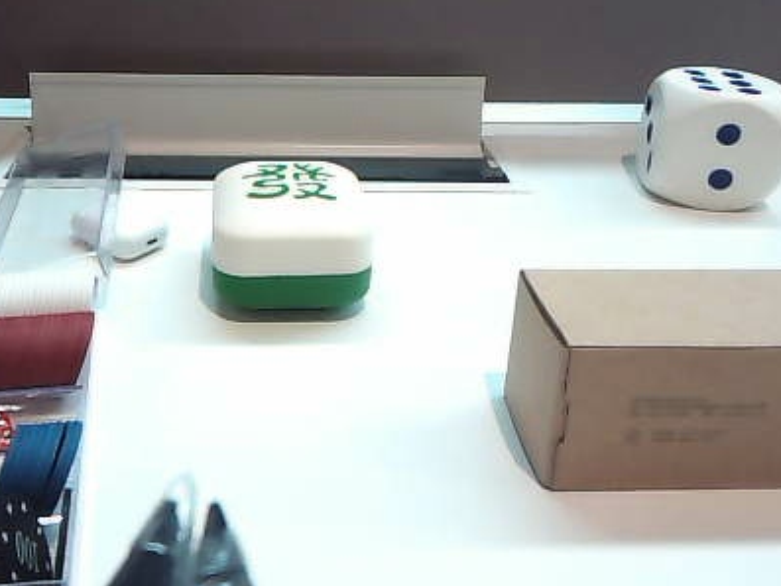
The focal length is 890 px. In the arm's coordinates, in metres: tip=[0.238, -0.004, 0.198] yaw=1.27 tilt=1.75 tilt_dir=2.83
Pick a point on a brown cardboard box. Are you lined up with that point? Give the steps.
Brown cardboard box: at (648, 376)
Spot straight below the gripper: below the image
Offset right in the image ≈ 0.148 m
Offset up in the image ≈ 0.225 m
Image right, in the arm's axes = (cos(yaw), sin(yaw)) = (cos(1.27), sin(1.27)) = (0.296, 0.955)
Image up, in the arm's axes = (-sin(yaw), cos(yaw)) = (-0.955, 0.296)
Move = offset right * image right + offset up * image up = 0.148 * (0.296, 0.955) + 0.225 * (-0.955, 0.296) = (-0.171, 0.208) m
New position = tip + move = (0.238, -0.004) + (-0.171, 0.208) = (0.067, 0.204) m
Distance to move = sqrt((-0.171)^2 + 0.208^2) = 0.269 m
Lined up (within 0.02 m)? 0.269 >= 0.02, so no
